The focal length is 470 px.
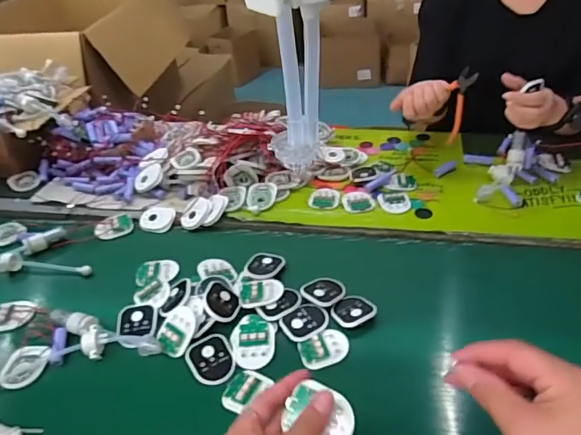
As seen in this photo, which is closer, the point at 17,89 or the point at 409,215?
the point at 409,215

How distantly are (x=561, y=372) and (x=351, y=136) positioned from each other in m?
0.75

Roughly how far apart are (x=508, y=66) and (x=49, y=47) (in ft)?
4.22

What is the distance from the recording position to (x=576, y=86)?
3.096ft

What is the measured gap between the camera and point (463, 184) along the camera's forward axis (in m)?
0.81

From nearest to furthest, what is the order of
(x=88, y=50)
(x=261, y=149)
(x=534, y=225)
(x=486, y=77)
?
(x=534, y=225) < (x=261, y=149) < (x=486, y=77) < (x=88, y=50)

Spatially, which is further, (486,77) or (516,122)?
(486,77)

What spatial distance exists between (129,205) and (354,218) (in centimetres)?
39.9

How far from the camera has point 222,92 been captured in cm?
248.0

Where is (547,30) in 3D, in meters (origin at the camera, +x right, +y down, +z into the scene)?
(0.507, -0.371, 0.901)

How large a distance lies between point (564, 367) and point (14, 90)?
1053 mm

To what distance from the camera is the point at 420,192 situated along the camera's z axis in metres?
0.80

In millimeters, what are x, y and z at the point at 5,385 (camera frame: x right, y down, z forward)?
(-338, 200, 581)

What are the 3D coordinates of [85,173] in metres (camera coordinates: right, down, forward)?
(-0.399, -0.086, 0.945)

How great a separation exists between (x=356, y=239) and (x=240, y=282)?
195mm

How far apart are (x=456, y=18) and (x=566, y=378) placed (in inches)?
35.03

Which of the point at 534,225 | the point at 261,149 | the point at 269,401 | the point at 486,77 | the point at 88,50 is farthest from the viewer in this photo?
the point at 88,50

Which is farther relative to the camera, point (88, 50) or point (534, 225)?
point (88, 50)

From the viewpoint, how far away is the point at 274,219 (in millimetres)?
770

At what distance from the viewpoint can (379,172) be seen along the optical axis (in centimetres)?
84.5

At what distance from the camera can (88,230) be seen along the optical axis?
818mm

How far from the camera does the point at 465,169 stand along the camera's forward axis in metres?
0.87

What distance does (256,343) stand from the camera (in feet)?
1.87
